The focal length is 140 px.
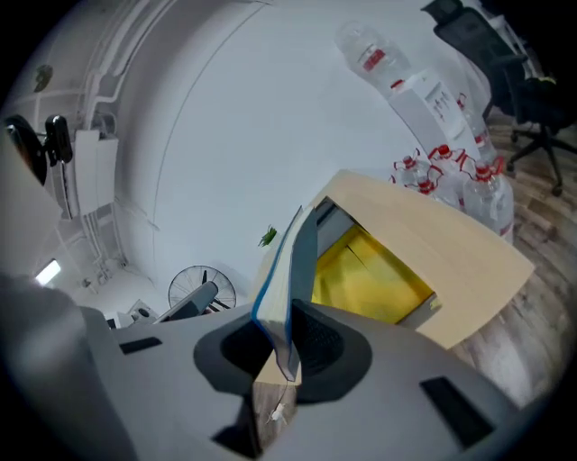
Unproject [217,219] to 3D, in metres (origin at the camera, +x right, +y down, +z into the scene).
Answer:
(-0.639, -0.130, 1.160)

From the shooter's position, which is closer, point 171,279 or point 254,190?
point 254,190

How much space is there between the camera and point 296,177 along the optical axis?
926mm

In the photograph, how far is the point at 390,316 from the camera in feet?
0.482

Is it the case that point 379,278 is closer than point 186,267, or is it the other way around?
point 379,278

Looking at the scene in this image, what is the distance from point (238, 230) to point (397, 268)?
119.4 centimetres

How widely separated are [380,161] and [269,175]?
80.1 cm

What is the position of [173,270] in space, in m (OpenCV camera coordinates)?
(-1.749, 0.569, 1.690)

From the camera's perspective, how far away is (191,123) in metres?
0.773

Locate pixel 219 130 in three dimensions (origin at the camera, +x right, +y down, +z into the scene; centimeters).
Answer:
(-50.2, -76.2, 79.8)

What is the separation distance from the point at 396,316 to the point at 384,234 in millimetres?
163

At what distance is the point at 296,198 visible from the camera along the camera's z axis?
100.0 cm

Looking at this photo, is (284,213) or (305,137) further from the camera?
(284,213)

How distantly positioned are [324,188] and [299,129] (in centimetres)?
43.5

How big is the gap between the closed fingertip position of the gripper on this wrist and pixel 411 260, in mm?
207

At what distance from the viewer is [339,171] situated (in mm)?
830

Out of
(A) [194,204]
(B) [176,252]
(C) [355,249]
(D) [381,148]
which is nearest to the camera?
(C) [355,249]

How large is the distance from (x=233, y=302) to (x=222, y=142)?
157.8 cm

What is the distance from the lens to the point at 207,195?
1.060 meters

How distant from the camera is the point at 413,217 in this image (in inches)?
7.92

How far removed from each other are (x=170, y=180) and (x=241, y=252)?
3.285 feet

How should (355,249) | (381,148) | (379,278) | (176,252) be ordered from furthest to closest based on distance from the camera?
1. (176,252)
2. (381,148)
3. (355,249)
4. (379,278)

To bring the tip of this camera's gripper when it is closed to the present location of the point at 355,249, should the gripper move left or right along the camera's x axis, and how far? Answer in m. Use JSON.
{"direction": "right", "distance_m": 0.161}

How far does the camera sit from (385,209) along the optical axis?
0.930ft

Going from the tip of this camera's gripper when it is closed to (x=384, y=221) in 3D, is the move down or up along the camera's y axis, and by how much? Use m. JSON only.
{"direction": "up", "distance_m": 0.081}

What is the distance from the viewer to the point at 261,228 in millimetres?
1155

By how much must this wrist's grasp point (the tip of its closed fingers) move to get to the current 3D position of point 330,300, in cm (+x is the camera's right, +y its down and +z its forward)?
(9.7, 8.8, 15.8)
